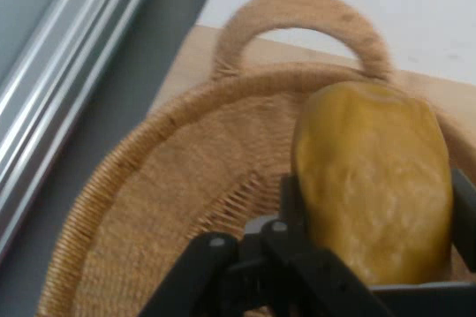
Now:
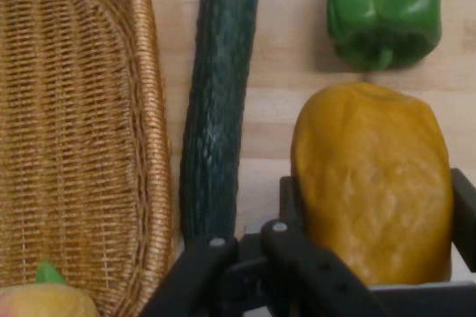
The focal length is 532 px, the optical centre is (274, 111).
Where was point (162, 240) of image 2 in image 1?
out of view
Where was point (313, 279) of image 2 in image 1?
on the gripper
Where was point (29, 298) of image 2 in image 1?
out of view
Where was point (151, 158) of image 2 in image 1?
out of view
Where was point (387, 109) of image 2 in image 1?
moved
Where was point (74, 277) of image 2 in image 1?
out of view
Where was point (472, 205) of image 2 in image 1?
on the gripper
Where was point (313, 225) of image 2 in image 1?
moved
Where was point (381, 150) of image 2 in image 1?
moved
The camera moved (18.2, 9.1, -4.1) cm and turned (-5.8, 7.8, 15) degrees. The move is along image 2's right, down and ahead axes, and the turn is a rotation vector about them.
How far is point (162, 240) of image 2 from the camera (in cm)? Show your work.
In image 1: out of view, so can't triangulate
Estimated depth ≈ 27.2 cm
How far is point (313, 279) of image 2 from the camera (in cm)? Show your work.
In image 1: it moves with the camera, so can't triangulate
Estimated depth ≈ 10.6 cm
